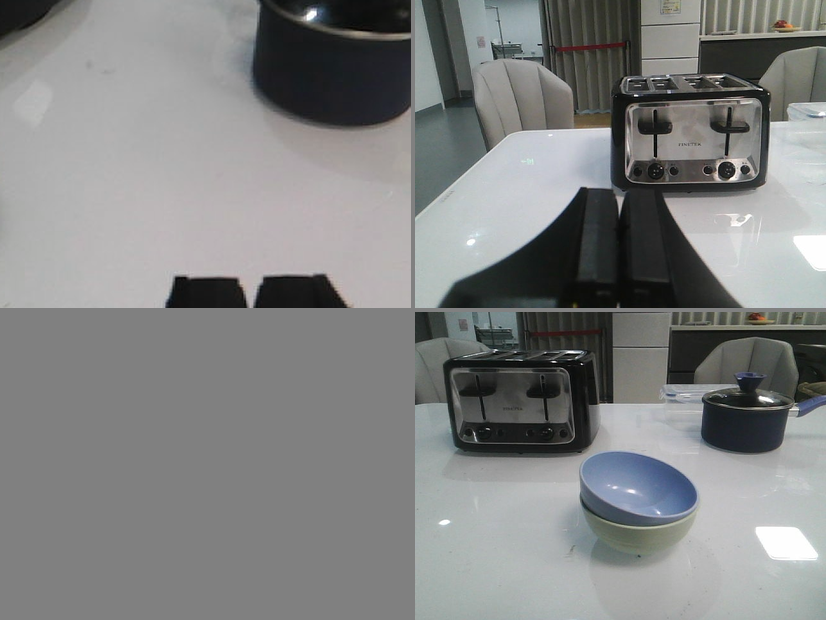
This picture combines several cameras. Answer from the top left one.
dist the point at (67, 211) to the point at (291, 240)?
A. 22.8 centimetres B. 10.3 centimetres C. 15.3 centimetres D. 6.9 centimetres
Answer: C. 15.3 centimetres
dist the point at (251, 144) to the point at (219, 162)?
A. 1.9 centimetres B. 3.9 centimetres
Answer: B. 3.9 centimetres
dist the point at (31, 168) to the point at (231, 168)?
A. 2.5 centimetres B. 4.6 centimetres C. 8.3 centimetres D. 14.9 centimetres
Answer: D. 14.9 centimetres
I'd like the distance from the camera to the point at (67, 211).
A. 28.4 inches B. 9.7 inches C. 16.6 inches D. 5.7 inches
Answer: C. 16.6 inches
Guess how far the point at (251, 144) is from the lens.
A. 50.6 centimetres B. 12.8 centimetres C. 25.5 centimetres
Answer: A. 50.6 centimetres
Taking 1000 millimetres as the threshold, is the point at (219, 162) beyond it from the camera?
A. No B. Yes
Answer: A. No
